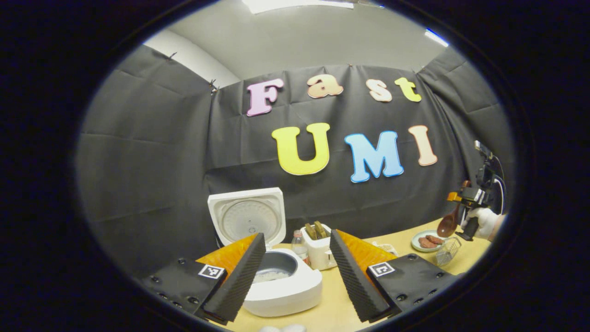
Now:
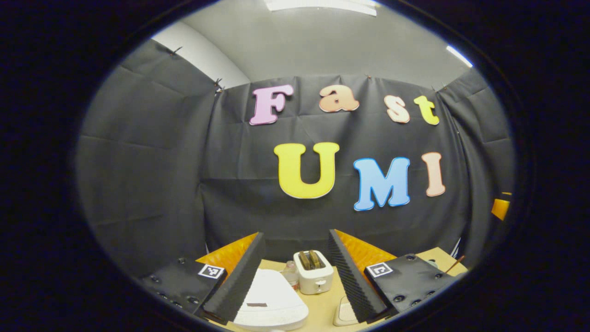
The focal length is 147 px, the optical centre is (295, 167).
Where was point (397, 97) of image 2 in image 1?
[377, 80]
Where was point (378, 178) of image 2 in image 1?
[369, 150]
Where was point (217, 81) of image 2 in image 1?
[212, 82]
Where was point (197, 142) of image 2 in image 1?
[201, 136]
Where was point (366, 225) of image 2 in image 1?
[366, 197]
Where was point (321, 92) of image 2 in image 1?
[308, 82]
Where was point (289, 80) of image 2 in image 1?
[279, 75]
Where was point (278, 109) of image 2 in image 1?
[271, 100]
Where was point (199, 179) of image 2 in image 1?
[205, 170]
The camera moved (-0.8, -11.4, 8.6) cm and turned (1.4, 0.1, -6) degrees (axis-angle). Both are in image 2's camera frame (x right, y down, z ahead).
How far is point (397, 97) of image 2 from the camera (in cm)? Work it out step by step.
Same point in image 1: (377, 80)
Lens distortion: too large to triangulate
Depth by eye ≈ 76.1 cm
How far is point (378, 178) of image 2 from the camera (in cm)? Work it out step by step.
Same point in image 1: (369, 150)
Lens distortion: too large to triangulate
Depth by eye ≈ 72.6 cm
